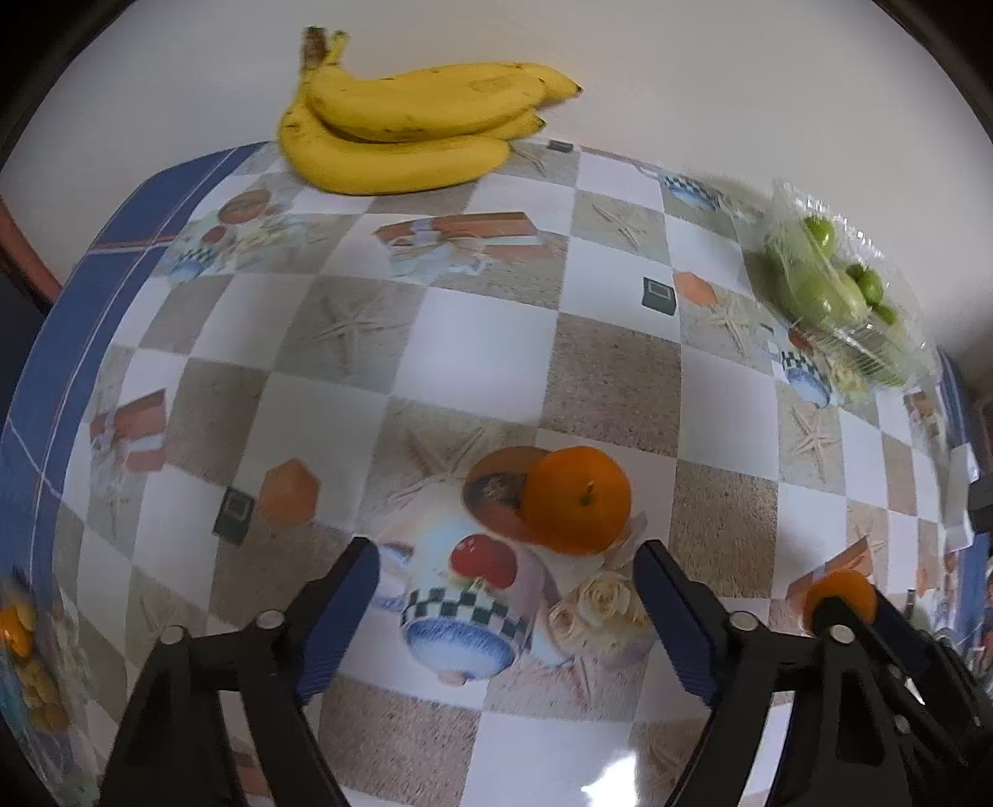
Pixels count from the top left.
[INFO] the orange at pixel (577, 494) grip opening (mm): 39
